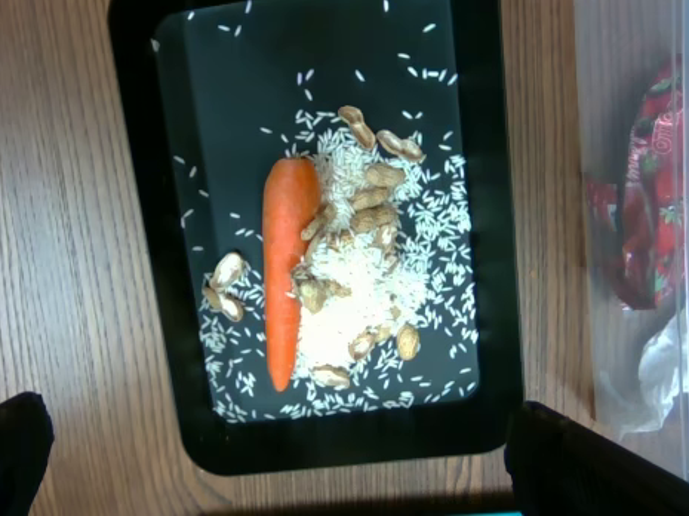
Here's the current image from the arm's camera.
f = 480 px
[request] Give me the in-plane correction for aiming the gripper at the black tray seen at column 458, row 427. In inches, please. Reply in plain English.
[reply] Before approaching the black tray seen at column 458, row 427, the arm must first move 4.3 in right and 6.1 in down.
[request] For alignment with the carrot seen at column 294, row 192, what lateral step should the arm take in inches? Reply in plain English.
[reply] The side offset from the fingertips to the carrot seen at column 294, row 192 works out to 0.3 in right.
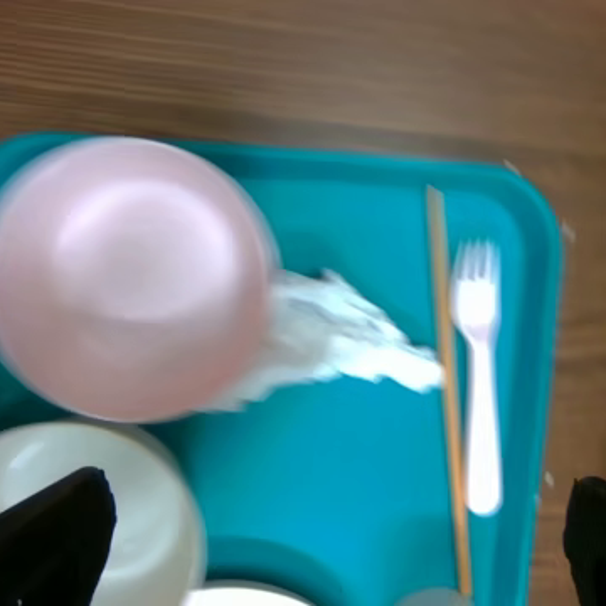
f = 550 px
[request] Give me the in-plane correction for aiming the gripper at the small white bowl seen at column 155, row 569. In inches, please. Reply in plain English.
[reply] Before approaching the small white bowl seen at column 155, row 569, the arm must first move 3.8 in left and 6.9 in down.
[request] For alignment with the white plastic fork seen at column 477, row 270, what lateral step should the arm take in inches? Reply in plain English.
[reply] The side offset from the fingertips to the white plastic fork seen at column 477, row 270 works out to 2.9 in right.
